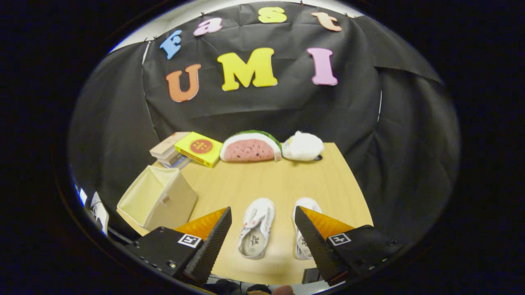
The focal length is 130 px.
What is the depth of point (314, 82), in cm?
67.0
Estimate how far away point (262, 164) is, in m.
0.622
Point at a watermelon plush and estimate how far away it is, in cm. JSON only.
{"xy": [250, 147], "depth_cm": 59.7}
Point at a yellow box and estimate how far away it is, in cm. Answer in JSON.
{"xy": [200, 148], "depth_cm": 64.8}
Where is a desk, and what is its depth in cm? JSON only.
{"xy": [245, 180], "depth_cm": 52.4}
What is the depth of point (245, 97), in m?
0.763
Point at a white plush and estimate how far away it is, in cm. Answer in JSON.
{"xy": [302, 146], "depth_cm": 56.2}
